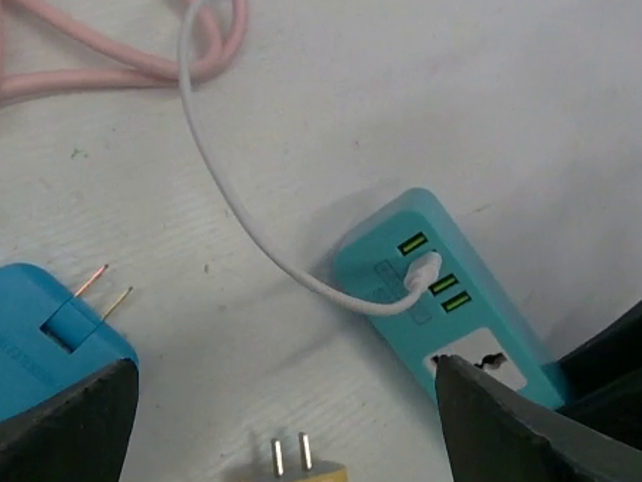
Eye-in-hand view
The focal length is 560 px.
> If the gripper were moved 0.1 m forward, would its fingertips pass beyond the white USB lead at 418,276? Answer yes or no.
yes
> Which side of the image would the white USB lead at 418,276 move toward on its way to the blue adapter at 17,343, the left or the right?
left
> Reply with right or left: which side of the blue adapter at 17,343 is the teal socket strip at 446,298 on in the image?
right
